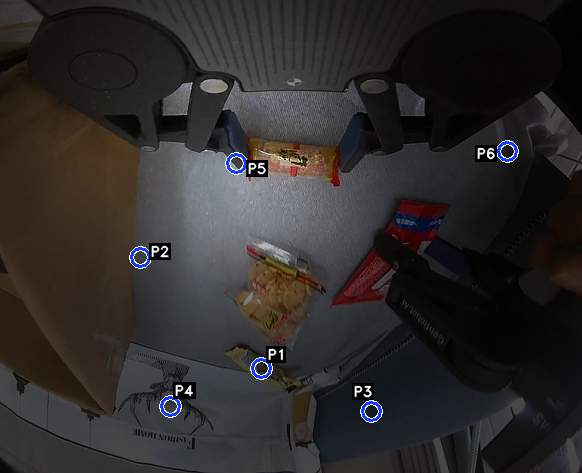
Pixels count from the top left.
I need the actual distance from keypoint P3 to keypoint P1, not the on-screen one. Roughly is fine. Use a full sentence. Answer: Measured point to point, keypoint P3 and keypoint P1 are 17cm apart.
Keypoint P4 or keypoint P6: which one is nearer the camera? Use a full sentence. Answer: Of keypoint P4 and keypoint P6, the camera is closer to keypoint P6.
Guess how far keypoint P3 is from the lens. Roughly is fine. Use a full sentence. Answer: From where the picture was taken, keypoint P3 is about 31cm away.
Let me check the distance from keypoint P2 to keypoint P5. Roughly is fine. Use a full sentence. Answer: A straight line from keypoint P2 to keypoint P5 would be 17cm long.
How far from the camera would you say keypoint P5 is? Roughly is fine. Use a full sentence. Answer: The distance between the lens and keypoint P5 is 12cm.
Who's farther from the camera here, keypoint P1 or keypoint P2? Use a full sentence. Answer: Between keypoint P1 and keypoint P2, the more distant from the lens is keypoint P1.
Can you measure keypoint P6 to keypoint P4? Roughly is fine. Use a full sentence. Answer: The vector from keypoint P6 to keypoint P4 has a length of 61cm.
